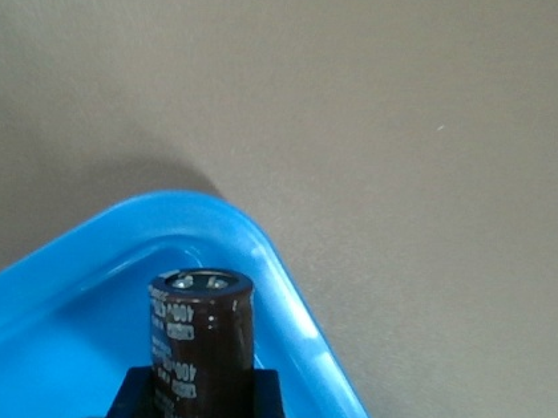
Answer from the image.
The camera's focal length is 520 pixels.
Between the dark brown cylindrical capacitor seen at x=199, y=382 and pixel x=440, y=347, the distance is 12 centimetres.
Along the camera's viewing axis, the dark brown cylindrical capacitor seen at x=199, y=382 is 13 centimetres out.
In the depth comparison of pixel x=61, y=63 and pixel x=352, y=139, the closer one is pixel x=61, y=63.
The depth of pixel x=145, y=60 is 17 centimetres.
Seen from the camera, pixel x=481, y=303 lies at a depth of 22 centimetres.
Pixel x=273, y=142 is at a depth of 18 centimetres.
